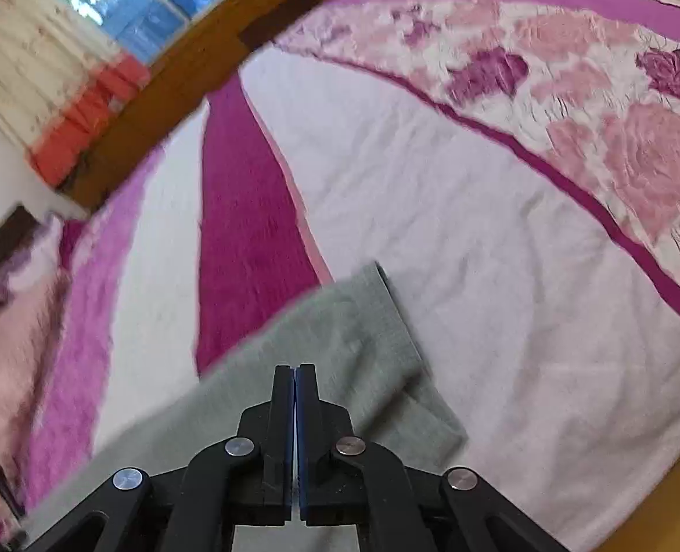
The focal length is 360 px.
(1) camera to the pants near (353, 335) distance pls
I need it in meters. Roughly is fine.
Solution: The depth is 0.23 m.
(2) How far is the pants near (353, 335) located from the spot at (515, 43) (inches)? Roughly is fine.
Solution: Roughly 16 in in a straight line.
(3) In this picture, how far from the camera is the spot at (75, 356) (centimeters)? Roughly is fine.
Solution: Depth: 67 cm.
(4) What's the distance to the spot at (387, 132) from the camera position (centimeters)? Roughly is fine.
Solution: Somewhere near 39 cm.
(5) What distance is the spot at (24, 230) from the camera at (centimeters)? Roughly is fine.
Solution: About 151 cm from the camera.
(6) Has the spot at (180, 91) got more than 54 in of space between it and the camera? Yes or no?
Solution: Yes
